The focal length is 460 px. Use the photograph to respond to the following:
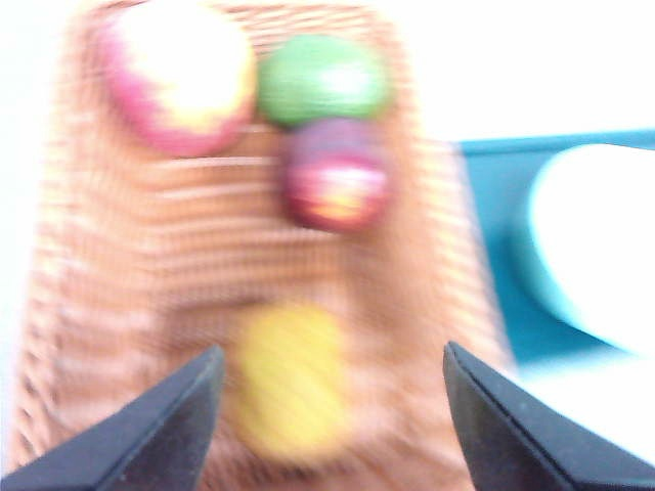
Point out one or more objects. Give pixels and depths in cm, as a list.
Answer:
- green fruit (322, 79): 25.9 cm

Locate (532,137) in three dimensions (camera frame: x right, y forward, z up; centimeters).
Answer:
(14.7, 34.8, 8.1)

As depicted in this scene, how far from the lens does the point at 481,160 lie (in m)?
0.334

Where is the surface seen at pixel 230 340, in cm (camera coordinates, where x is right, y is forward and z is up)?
(-5.6, 24.9, -5.0)

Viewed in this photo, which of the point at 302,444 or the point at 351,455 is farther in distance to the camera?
the point at 351,455

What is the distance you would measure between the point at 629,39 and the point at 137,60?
416 millimetres

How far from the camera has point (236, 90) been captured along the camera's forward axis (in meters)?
0.251

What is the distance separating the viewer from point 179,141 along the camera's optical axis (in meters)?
0.252

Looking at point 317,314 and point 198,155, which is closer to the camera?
point 317,314

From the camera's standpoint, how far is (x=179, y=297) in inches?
9.95

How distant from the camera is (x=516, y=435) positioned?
0.269 feet

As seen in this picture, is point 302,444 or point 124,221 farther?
point 124,221

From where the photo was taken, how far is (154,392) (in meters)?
0.096

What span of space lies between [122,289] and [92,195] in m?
0.049

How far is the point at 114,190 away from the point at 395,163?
6.08 inches

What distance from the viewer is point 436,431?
0.734 ft

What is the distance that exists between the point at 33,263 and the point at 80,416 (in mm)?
67

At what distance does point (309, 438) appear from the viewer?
0.659 ft
